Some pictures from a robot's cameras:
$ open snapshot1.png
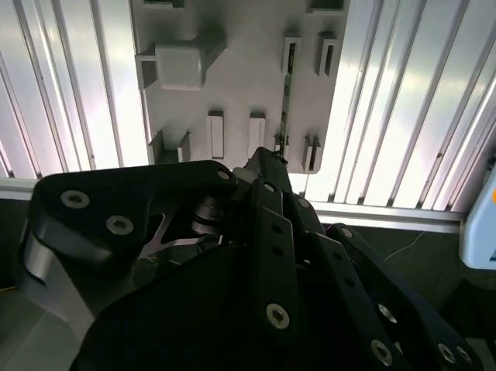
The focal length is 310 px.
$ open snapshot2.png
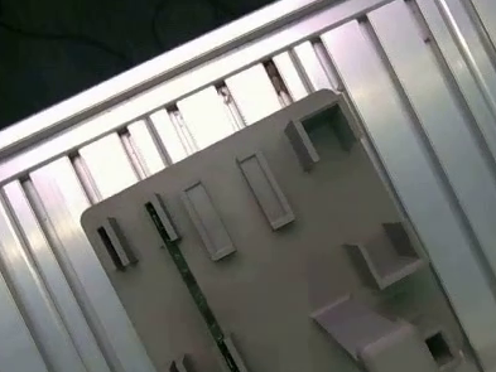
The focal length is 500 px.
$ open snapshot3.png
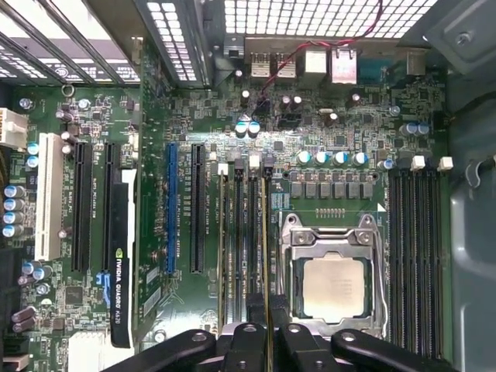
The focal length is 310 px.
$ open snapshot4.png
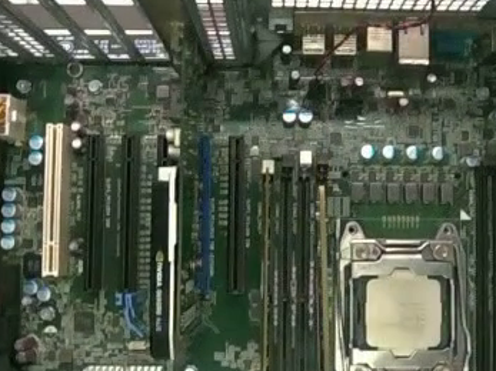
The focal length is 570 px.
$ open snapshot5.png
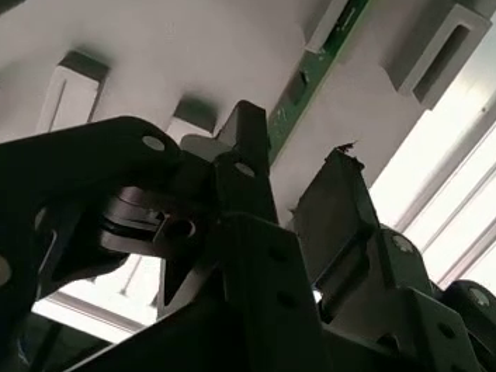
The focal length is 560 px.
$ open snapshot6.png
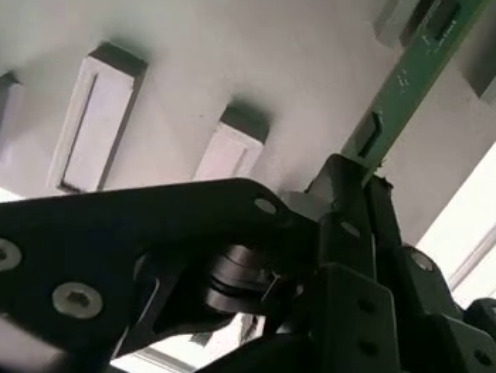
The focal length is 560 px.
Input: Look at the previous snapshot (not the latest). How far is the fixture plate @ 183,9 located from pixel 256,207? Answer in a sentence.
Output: A straight line from the fixture plate @ 183,9 to pixel 256,207 would be 0.124m long.
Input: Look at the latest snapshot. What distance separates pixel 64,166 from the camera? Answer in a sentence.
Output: Pixel 64,166 has a depth from the camera of 0.212m.
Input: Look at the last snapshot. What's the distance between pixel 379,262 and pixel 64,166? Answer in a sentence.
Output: Measured point to point, pixel 379,262 and pixel 64,166 are 0.133m apart.
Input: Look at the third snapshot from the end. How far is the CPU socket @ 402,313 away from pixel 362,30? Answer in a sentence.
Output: The estimated distance from pixel 362,30 to the CPU socket @ 402,313 is 0.160m.
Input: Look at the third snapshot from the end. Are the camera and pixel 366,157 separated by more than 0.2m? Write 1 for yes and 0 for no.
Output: 1
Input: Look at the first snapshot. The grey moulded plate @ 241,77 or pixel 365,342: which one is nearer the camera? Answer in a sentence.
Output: The nearer to the camera, of the grey moulded plate @ 241,77 and pixel 365,342, is pixel 365,342.
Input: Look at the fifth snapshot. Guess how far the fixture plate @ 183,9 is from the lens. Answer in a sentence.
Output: The estimated depth of the fixture plate @ 183,9 from the camera is 0.205m.
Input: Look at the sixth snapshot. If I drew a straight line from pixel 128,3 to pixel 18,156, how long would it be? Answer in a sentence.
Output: Pixel 128,3 and pixel 18,156 are 0.077m apart.
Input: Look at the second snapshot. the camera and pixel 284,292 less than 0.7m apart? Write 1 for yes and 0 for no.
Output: 1
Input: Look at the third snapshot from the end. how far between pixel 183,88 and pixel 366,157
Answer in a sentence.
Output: The segment joining pixel 183,88 and pixel 366,157 has a length of 0.116m.
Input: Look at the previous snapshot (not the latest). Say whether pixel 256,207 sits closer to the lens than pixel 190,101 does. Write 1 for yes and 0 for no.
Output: 1
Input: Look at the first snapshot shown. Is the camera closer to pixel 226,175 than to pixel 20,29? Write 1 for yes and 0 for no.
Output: 1
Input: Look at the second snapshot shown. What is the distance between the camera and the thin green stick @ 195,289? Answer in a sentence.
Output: The thin green stick @ 195,289 appears at a camera distance of 0.346m.
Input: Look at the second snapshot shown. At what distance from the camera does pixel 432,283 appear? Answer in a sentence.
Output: Looking through the camera, pixel 432,283 is about 0.364m away.
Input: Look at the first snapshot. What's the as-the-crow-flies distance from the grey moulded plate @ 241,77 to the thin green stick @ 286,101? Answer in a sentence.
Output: The Euclidean distance from the grey moulded plate @ 241,77 to the thin green stick @ 286,101 measures 0.055m.
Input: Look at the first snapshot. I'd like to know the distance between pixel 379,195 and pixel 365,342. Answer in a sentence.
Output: Pixel 379,195 and pixel 365,342 sit about 0.373m from each other.
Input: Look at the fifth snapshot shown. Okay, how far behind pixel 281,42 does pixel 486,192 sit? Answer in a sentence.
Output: The front-to-back separation from pixel 281,42 back to pixel 486,192 is 0.038m.
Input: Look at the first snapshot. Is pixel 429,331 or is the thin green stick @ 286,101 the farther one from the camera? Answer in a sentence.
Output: Seen from the camera, of pixel 429,331 and the thin green stick @ 286,101 the further one is the thin green stick @ 286,101.
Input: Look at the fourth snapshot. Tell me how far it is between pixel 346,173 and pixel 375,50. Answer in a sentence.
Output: The estimated distance from pixel 375,50 to pixel 346,173 is 0.071m.
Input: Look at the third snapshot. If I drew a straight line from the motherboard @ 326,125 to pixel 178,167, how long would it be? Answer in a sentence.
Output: The distance separating the motherboard @ 326,125 and pixel 178,167 is roughly 0.113m.
